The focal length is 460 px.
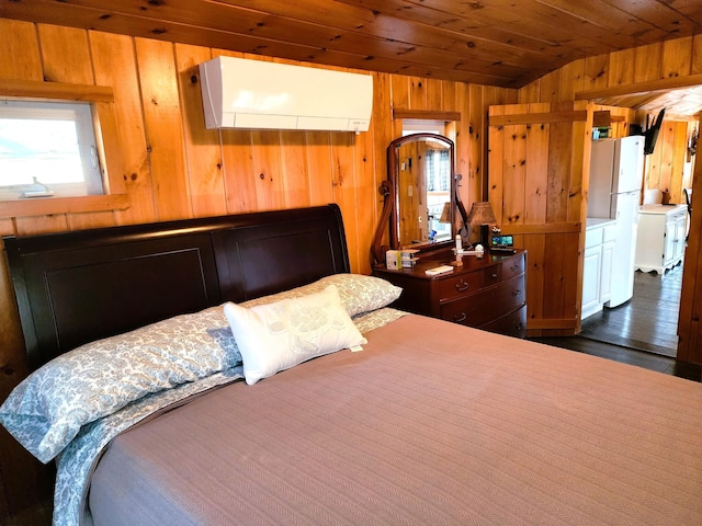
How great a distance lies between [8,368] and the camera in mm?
1798

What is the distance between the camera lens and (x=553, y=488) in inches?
42.1

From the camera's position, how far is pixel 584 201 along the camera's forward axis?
354 cm

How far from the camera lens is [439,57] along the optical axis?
112 inches

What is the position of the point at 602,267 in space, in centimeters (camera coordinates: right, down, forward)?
(228, 4, 420)

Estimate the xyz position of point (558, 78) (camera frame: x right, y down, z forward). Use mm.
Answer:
(1571, -1397, 3506)

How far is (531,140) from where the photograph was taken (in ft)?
11.7

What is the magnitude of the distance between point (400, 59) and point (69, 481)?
2.59 metres

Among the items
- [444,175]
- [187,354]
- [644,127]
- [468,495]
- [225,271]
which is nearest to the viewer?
[468,495]

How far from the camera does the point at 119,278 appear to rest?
6.13 feet

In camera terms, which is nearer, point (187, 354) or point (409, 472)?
point (409, 472)

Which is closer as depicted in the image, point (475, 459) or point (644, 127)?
point (475, 459)

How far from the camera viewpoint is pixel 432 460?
3.89 feet

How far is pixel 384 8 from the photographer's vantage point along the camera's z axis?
2061mm

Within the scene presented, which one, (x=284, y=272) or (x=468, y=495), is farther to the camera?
(x=284, y=272)

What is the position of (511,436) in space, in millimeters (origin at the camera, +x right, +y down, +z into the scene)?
(441, 477, 1271)

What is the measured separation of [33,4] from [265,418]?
5.28 ft

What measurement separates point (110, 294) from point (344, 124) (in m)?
1.46

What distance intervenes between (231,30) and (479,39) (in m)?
1.43

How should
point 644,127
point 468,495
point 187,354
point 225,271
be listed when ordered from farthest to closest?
1. point 644,127
2. point 225,271
3. point 187,354
4. point 468,495

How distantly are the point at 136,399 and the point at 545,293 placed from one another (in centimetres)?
317

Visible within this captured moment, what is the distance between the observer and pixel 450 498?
105 centimetres

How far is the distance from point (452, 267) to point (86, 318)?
1938 mm
